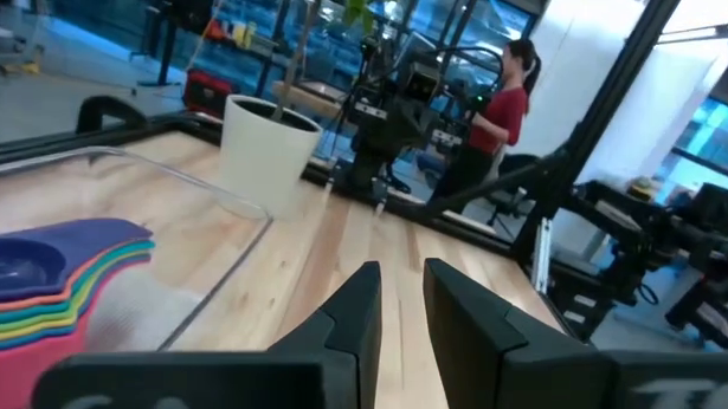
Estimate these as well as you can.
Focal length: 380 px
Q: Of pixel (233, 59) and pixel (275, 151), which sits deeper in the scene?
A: Pixel (233, 59).
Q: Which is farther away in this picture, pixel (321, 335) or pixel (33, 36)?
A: Pixel (33, 36).
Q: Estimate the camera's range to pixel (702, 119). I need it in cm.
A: Around 371 cm.
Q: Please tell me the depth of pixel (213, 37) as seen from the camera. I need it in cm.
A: Around 405 cm.
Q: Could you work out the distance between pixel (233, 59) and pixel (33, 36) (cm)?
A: Around 186 cm.
